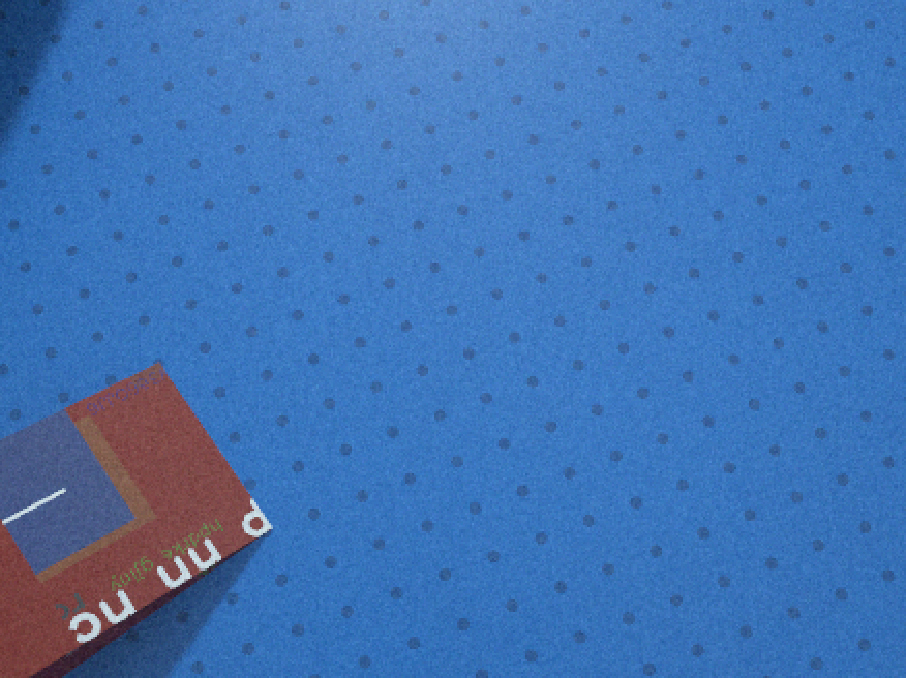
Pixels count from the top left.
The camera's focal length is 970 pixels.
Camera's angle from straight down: 17°
